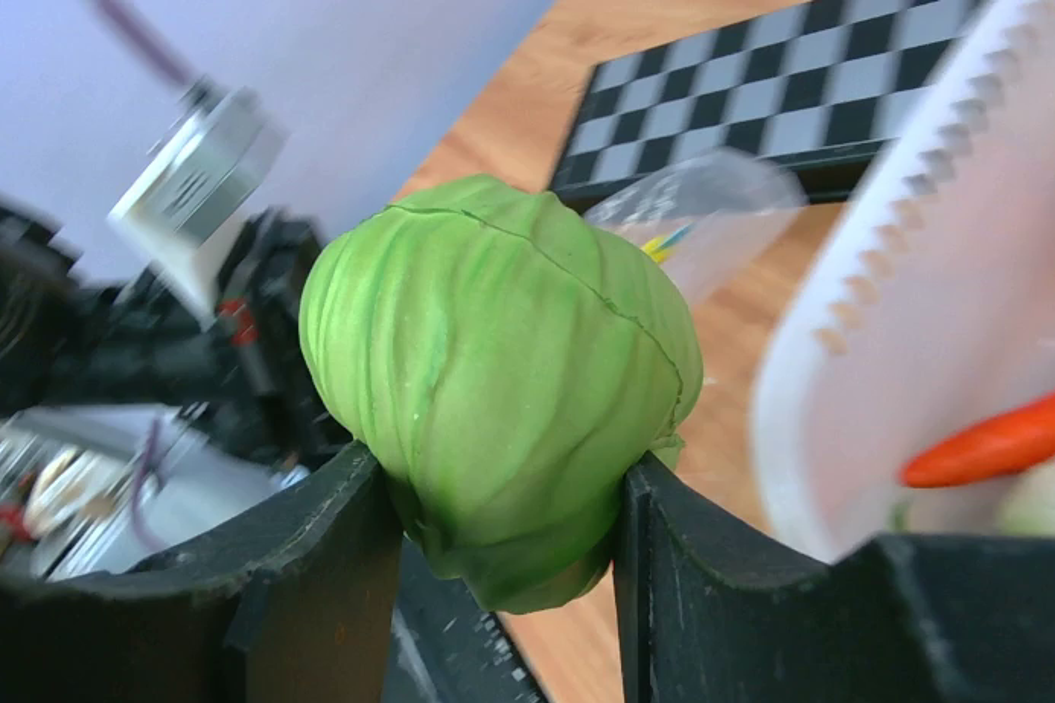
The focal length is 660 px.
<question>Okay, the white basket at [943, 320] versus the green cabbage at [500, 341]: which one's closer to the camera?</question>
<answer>green cabbage</answer>
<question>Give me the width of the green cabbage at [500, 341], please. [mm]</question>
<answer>64</answer>
